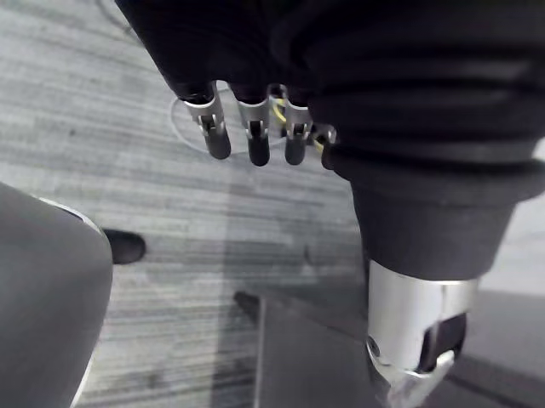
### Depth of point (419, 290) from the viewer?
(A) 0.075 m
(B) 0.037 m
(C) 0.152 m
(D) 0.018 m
(A) 0.075 m

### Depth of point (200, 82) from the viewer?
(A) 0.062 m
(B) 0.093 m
(B) 0.093 m

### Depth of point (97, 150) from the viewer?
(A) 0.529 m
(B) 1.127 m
(A) 0.529 m

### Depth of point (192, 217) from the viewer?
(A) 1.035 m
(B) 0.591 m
(B) 0.591 m

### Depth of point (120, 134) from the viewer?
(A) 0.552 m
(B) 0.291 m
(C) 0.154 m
(A) 0.552 m

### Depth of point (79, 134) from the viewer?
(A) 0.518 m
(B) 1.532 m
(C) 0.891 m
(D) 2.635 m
(A) 0.518 m

